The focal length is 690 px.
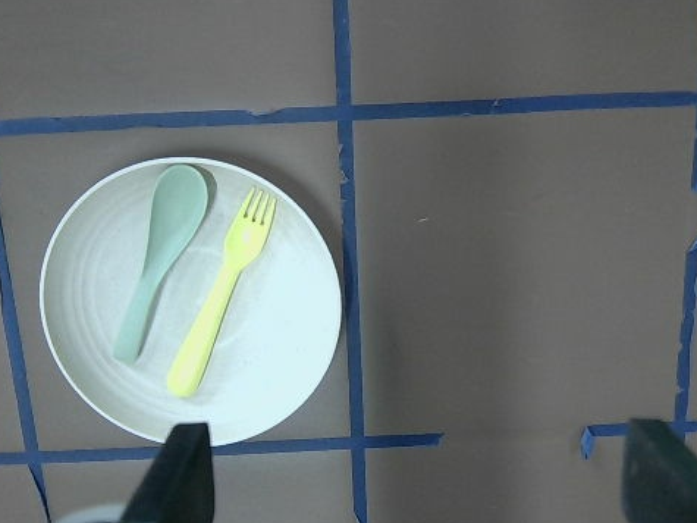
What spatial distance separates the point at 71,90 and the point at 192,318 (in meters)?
0.170

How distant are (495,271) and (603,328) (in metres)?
0.090

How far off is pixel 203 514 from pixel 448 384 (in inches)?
14.74

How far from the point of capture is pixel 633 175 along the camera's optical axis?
0.459m

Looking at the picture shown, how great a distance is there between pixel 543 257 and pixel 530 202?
1.59 inches

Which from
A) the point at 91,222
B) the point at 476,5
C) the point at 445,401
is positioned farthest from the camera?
the point at 445,401

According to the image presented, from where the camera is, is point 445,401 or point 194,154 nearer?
point 194,154

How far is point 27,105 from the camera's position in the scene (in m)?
0.453

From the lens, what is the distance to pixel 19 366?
1.623 feet

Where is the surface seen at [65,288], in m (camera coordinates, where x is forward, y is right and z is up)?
(0.473, -0.193, -0.019)

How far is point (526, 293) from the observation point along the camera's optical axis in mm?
478

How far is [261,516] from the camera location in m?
0.519

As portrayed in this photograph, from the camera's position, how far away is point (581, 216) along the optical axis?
46.6cm

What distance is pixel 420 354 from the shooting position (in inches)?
19.26

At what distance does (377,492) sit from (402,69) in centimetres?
30.5

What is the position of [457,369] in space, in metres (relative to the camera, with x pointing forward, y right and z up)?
(0.491, 0.078, -0.078)

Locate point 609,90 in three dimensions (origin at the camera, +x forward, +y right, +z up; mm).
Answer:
(447, 171, 112)

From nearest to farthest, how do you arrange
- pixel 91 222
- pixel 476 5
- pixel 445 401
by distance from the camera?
1. pixel 476 5
2. pixel 91 222
3. pixel 445 401

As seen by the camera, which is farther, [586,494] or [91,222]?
[586,494]

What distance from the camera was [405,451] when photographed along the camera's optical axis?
19.90 inches

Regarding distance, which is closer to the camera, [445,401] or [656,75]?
[656,75]

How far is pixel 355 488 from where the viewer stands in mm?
513

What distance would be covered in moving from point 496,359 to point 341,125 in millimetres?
197
